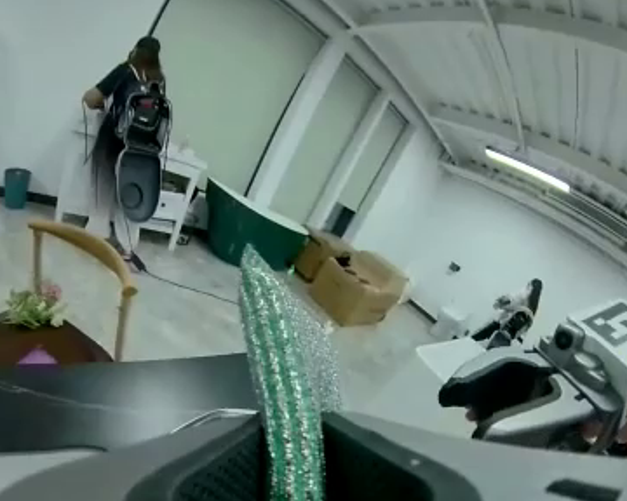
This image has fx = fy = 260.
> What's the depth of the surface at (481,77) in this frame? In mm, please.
2366 millimetres
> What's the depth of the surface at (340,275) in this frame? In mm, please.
2522 millimetres
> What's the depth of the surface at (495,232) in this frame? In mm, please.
4088 millimetres
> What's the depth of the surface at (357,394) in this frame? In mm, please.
1595 millimetres
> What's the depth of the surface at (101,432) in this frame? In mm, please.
161 millimetres
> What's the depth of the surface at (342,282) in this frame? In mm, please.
2490 millimetres
